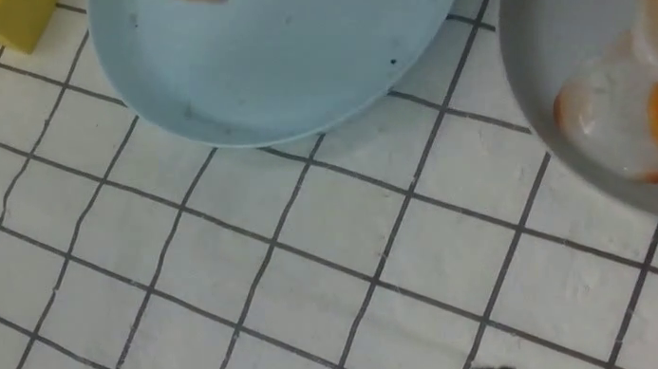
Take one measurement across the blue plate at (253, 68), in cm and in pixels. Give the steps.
Real size ≈ 17.8 cm
Edges: (89, 7), (449, 7)
Apparent size = 449 - 89 = 360 px
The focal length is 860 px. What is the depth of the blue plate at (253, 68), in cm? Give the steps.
Depth = focal length * real size / apparent size = 860 * 17.8 / 360 = 42.5 cm
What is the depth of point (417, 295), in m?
0.351
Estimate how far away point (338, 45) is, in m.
0.393
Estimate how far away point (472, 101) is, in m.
0.366
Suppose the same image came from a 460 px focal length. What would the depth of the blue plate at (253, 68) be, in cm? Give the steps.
Depth = focal length * real size / apparent size = 460 * 17.8 / 360 = 22.7 cm
